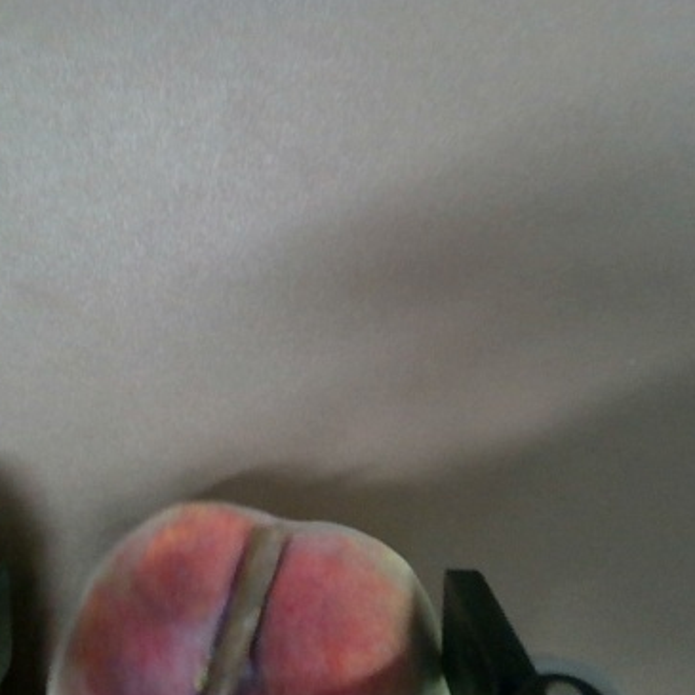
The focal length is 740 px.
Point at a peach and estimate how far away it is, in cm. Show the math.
Pixel: (240, 640)
Edges: (67, 637), (435, 637)
Apparent size = 435 - 67 = 368 px
Actual size ≈ 7.1 cm
Distance = focal length * actual size / apparent size = 740 * 7.1 / 368 = 14.3 cm
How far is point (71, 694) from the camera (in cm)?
13.5
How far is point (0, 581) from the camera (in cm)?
14.6
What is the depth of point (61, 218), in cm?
18.5
